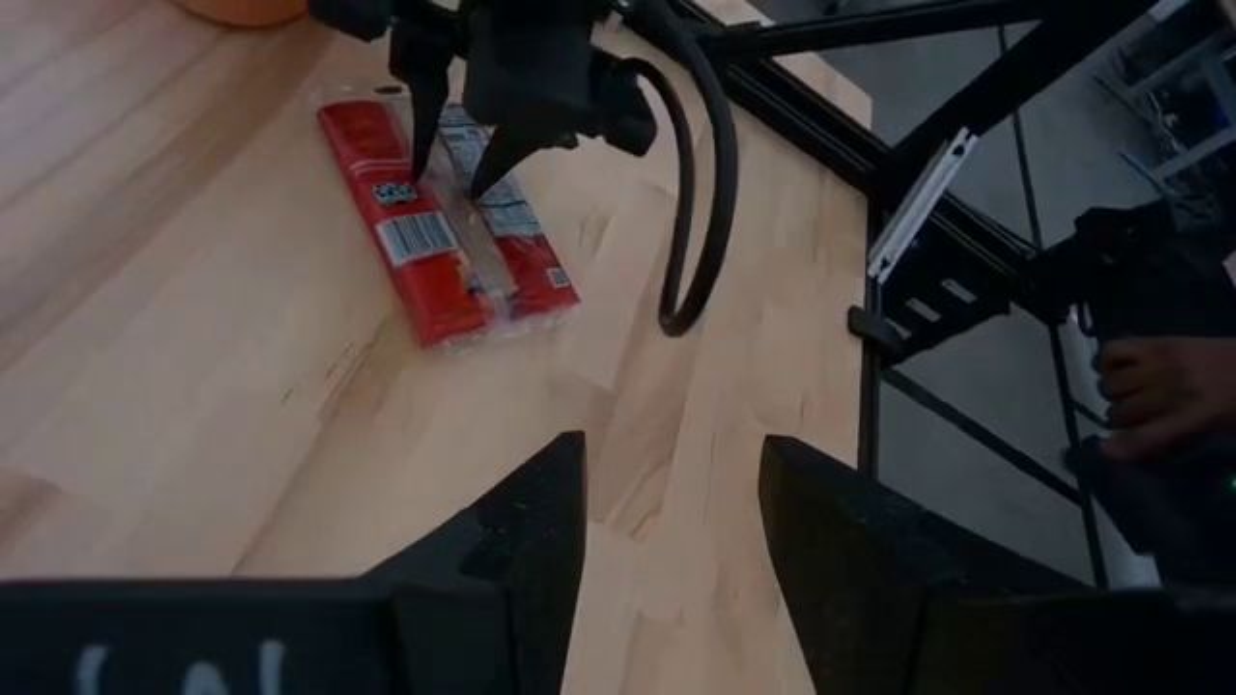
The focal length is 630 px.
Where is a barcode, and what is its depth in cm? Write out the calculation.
Location: (414, 234)
Endpoints: (383, 245), (448, 226)
Span in the image = sqrt((448 - 383)^2 + (245 - 226)^2) = 68 px
Physical span: about 3.9 cm
Depth = focal length * physical span / span in the image = 630 * 3.9 / 68 = 36.1 cm
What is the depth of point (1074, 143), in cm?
369.3
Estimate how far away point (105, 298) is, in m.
0.278
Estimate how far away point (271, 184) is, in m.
0.339
